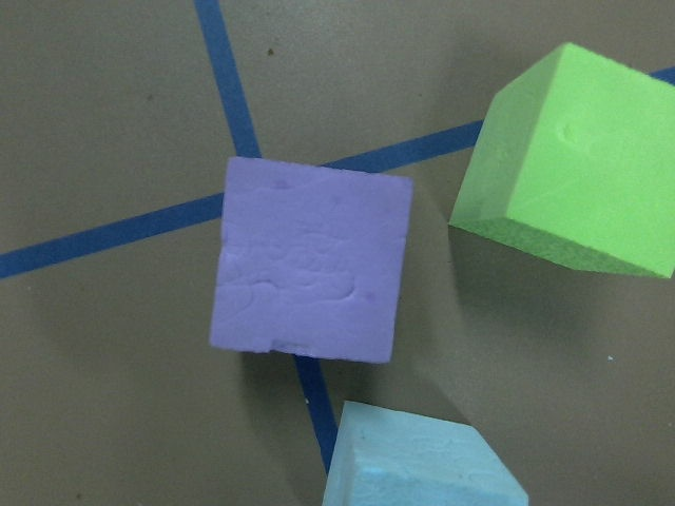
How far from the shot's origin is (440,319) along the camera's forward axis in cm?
21.6

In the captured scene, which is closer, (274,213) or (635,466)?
(274,213)

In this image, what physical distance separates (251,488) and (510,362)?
0.13 metres

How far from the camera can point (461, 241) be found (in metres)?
0.21

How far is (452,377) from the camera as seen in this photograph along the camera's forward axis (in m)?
0.22

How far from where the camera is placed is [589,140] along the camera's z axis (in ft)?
0.51

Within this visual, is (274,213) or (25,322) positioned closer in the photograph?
(274,213)

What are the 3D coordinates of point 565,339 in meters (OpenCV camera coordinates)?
(0.103, 0.040, 0.219)

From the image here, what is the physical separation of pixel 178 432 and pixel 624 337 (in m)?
0.20

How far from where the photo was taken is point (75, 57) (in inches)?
8.05

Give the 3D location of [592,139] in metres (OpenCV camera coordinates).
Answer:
(0.082, -0.036, 0.156)

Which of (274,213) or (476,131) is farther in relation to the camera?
(476,131)

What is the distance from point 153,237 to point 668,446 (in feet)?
0.82

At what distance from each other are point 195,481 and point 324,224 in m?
0.14

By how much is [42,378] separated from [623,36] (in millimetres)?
296

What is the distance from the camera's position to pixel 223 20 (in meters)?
0.21

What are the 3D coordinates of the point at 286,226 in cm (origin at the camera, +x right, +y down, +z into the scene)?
(-1.6, -0.8, 15.3)

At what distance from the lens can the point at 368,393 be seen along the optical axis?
0.706ft

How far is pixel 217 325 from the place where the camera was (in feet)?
0.50

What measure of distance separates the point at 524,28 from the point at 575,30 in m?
0.02

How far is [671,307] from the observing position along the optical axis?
0.22m
